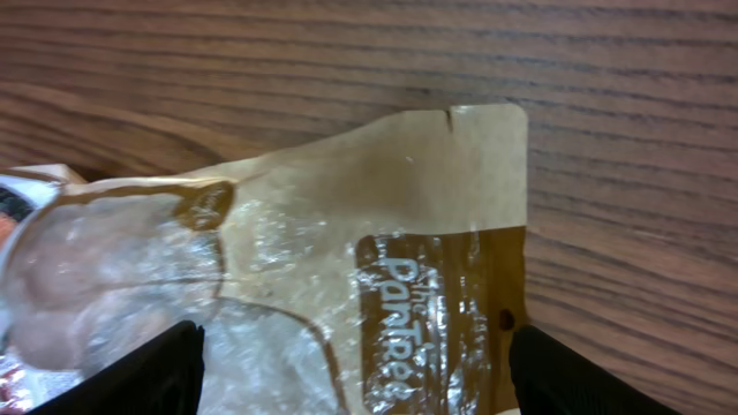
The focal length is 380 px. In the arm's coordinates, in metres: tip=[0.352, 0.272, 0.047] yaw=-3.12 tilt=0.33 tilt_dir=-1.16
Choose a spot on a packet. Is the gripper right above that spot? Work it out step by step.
Packet: pixel (331, 247)
Going straight down, the gripper lands at: (379, 289)
Offset right in the image ~ -0.017 m
Offset up in the image ~ 0.015 m
Image right, in the arm's axes = (cos(yaw), sin(yaw)) = (cos(-3.12), sin(-3.12)) = (-1.000, -0.022)
Image up, in the arm's axes = (-sin(yaw), cos(yaw)) = (0.022, -1.000)
Move = offset right * image right + offset up * image up = -0.017 * (-1.000, -0.022) + 0.015 * (0.022, -1.000) = (0.017, -0.015) m
Goal = tip + move = (0.352, 0.272) + (0.017, -0.015) = (0.369, 0.257) m
Distance to move = sqrt(0.017**2 + (-0.015)**2) = 0.023 m
Lined up (within 0.02 m)? 0.023 >= 0.02, so no
